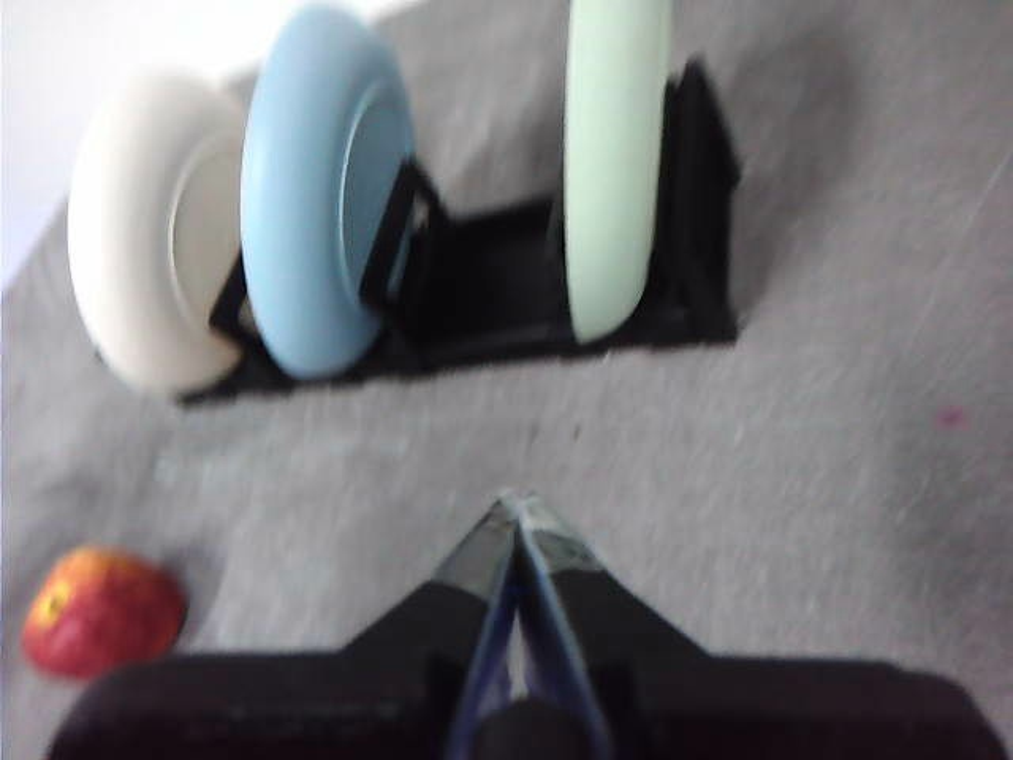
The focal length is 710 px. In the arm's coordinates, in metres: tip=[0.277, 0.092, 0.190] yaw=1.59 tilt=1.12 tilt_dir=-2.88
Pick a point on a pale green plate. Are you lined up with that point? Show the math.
Pale green plate: pixel (614, 157)
Spot straight below the gripper: (727, 736)
Error right in the image ≈ 0.022 m (measured in the arm's xy plane; from this camera angle, the point appears left of the landing spot)
Error up in the image ≈ 0.137 m
Image right, in the arm's axes = (cos(yaw), sin(yaw)) = (cos(1.59), sin(1.59)) = (-0.019, 1.000)
Image up, in the arm's axes = (-sin(yaw), cos(yaw)) = (-1.000, -0.019)
Move = error right × image right + error up × image up = 0.022 × (-0.019, 1.000) + 0.137 × (-1.000, -0.019) = (-0.137, 0.019) m
Goal = tip + move = (0.277, 0.092) + (-0.137, 0.019) = (0.140, 0.111) m
Length of the move = √((-0.137)² + 0.019²) = 0.138 m
Lined up (within 0.02 m)? 0.138 ≥ 0.02, so no
